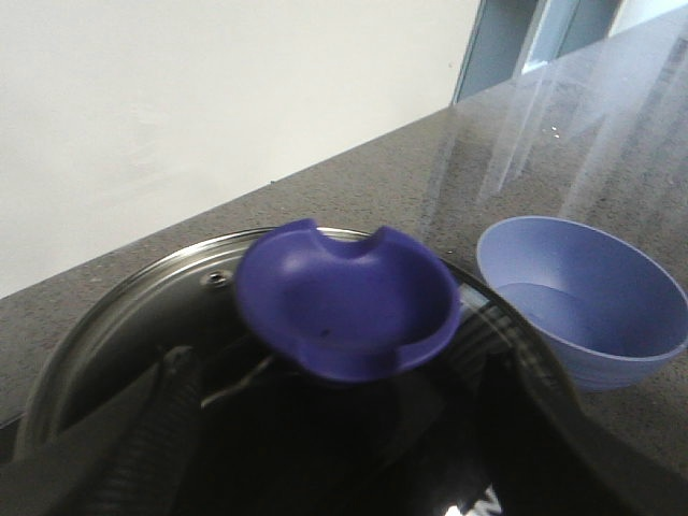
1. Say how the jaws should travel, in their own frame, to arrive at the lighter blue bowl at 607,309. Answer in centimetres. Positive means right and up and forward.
[21.2, -12.9, 27.4]
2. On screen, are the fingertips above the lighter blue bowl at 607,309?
No.
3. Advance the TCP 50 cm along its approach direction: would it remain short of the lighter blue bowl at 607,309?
No.
